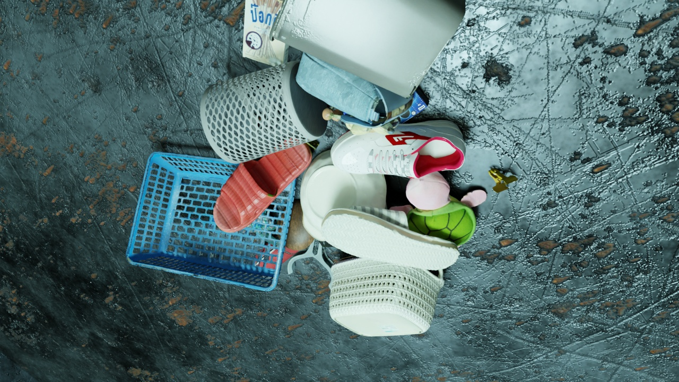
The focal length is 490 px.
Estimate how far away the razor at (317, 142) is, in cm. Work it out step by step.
Edges: (332, 109), (310, 147)
Actual size parallel to the image plane ≈ 8.7 cm
Apparent size = √((332 − 310)² + (147 − 109)²) = 44 px
Distance = focal length × actual size ÷ apparent size = 490 × 8.7 ÷ 44 = 96.9 cm
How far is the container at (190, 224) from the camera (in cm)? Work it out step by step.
Edges: (136, 206), (286, 237)
Actual size parallel to the image plane ≈ 33.7 cm
Apparent size = √((286 − 136)² + (237 − 206)²) = 153 px
Distance = focal length × actual size ÷ apparent size = 490 × 33.7 ÷ 153 = 107.9 cm
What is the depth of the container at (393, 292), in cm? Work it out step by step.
Edges: (328, 285), (442, 285)
Actual size parallel to the image plane ≈ 24.6 cm
Apparent size = 442 − 328 = 114 px
Distance = focal length × actual size ÷ apparent size = 490 × 24.6 ÷ 114 = 105.7 cm
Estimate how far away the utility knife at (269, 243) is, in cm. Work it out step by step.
Edges: (259, 251), (281, 235)
Actual size parallel to the image plane ≈ 6.1 cm
Apparent size = √((281 − 259)² + (251 − 235)²) = 27 px
Distance = focal length × actual size ÷ apparent size = 490 × 6.1 ÷ 27 = 110.7 cm
